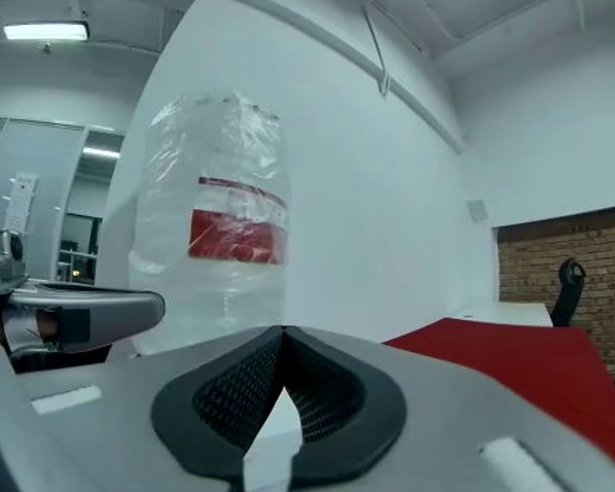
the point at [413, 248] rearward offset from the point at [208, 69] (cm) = 51.1
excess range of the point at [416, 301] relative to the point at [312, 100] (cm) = 30.6
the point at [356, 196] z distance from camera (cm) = 74.1
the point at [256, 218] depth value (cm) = 25.2
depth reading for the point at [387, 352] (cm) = 8.6
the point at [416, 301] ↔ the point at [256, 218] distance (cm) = 95.6
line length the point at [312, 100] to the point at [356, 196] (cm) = 38.6
